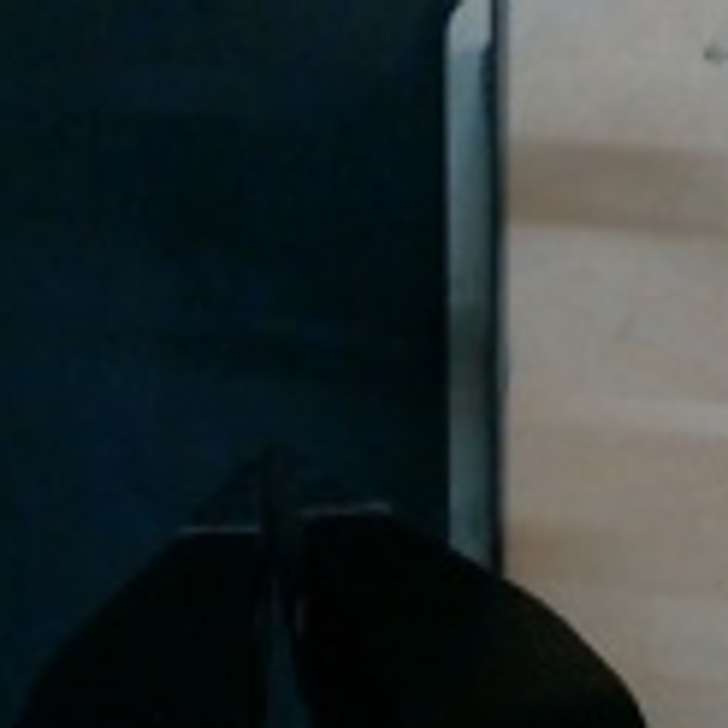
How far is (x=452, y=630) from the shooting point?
9.0 centimetres

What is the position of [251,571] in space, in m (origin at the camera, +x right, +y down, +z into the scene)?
(-0.013, 0.018, 0.106)

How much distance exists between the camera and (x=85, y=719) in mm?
77

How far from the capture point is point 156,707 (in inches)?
3.09

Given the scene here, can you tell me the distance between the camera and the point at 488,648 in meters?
0.086

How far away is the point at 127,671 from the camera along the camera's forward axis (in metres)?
0.084

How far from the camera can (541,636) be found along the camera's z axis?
87 millimetres

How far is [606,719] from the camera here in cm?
7.7

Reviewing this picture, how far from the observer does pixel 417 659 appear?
0.085 metres

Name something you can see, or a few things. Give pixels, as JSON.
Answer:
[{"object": "slick black bench", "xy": [26, 180]}]
